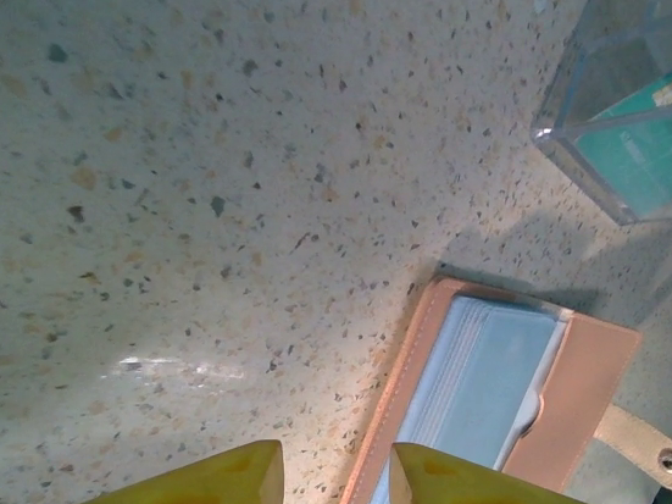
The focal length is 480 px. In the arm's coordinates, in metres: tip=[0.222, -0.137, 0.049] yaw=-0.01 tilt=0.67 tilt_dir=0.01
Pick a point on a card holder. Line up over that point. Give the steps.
Card holder: at (488, 391)
Where the gripper would land: (236, 369)
Error right in the image ≈ 0.092 m
Error up in the image ≈ -0.041 m
Image right, in the arm's axes = (cos(yaw), sin(yaw)) = (cos(-0.01), sin(-0.01)) = (1.000, -0.010)
Image up, in the arm's axes = (-sin(yaw), cos(yaw)) = (0.010, 1.000)
Move = error right * image right + error up * image up = 0.092 * (1.000, -0.010) + (-0.041) * (0.010, 1.000) = (0.092, -0.042) m
Target = tip + move = (0.222, -0.137) + (0.092, -0.042) = (0.314, -0.179) m
Distance to move = sqrt(0.092^2 + (-0.042)^2) = 0.101 m
Already lined up (within 0.02 m)? 0.101 >= 0.02, so no
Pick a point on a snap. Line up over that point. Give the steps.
Snap: at (670, 459)
Where the gripper would land: (236, 369)
Error right in the image ≈ 0.188 m
Error up in the image ≈ -0.102 m
Image right, in the arm's axes = (cos(yaw), sin(yaw)) = (cos(-0.01), sin(-0.01)) = (1.000, -0.010)
Image up, in the arm's axes = (-sin(yaw), cos(yaw)) = (0.010, 1.000)
Move = error right * image right + error up * image up = 0.188 * (1.000, -0.010) + (-0.102) * (0.010, 1.000) = (0.187, -0.104) m
Target = tip + move = (0.222, -0.137) + (0.187, -0.104) = (0.409, -0.241) m
Distance to move = sqrt(0.187^2 + (-0.104)^2) = 0.214 m
Already lined up (within 0.02 m)? 0.214 >= 0.02, so no
